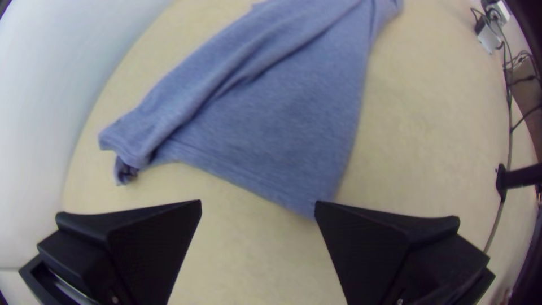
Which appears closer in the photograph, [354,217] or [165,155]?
[354,217]

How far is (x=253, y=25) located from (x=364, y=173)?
229mm

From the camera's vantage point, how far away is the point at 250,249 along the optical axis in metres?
0.192

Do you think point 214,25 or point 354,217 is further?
point 214,25

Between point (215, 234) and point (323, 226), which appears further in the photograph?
point (215, 234)

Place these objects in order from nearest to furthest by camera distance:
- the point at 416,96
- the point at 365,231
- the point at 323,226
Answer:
1. the point at 365,231
2. the point at 323,226
3. the point at 416,96

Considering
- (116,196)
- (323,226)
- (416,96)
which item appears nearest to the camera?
(323,226)

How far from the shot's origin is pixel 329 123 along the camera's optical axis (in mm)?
195

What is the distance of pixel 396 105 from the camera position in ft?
0.587

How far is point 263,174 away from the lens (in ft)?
0.664

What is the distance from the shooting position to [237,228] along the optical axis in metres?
0.199

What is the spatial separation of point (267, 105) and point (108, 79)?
402 millimetres

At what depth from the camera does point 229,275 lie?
191 millimetres

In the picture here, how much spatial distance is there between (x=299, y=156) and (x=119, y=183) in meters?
0.251

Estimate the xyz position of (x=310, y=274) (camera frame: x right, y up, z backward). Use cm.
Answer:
(5.5, -12.3, -17.2)

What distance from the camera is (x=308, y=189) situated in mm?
189

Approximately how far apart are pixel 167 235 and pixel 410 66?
306 millimetres

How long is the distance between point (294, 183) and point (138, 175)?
0.217 meters

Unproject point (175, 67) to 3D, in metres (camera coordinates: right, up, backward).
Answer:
(-0.115, 0.125, -0.238)

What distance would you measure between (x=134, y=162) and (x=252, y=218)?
0.170 m

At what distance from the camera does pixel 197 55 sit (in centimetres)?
23.1

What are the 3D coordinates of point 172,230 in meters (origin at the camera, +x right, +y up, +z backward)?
(-0.037, -0.032, -0.075)

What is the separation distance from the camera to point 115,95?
29.8cm
